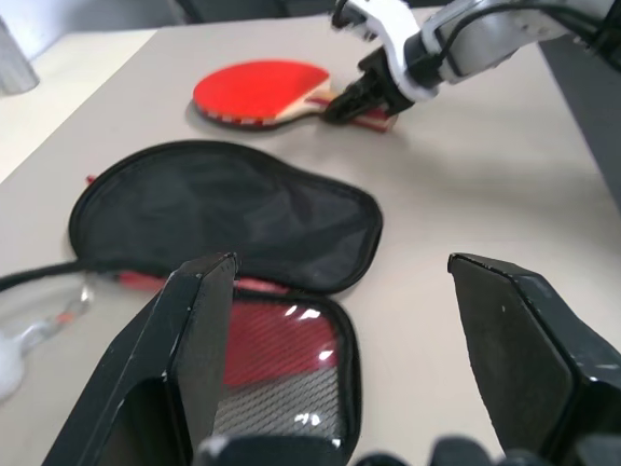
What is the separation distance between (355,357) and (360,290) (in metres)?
0.06

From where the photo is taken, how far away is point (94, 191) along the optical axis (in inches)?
15.33

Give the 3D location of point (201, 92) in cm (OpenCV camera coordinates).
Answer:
(-13.4, -17.2, 51.6)

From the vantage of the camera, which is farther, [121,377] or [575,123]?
[575,123]

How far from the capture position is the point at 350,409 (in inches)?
9.02

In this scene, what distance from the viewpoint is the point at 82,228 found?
356 millimetres

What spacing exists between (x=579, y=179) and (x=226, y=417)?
0.32 m

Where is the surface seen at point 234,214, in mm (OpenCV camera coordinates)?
(-62, -15, 348)

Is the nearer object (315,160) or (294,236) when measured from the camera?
(294,236)

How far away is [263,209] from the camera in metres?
0.35

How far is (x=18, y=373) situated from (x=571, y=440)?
32.7 centimetres

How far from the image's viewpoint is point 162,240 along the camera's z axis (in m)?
0.33

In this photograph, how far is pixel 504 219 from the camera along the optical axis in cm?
32.2

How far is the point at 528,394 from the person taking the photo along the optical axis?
0.07 m

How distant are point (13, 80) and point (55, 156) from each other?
28.0 centimetres

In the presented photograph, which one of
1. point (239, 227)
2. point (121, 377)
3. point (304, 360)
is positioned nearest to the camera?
point (121, 377)

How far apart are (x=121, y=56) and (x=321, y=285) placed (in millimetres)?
610

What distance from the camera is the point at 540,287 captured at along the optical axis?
74mm

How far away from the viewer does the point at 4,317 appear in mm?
319

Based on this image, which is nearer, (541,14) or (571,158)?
(541,14)

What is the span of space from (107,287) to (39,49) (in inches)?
26.48

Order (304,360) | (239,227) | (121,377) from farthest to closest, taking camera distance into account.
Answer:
(239,227)
(304,360)
(121,377)

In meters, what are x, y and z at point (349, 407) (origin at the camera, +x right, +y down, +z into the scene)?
(0.021, 0.095, 0.230)
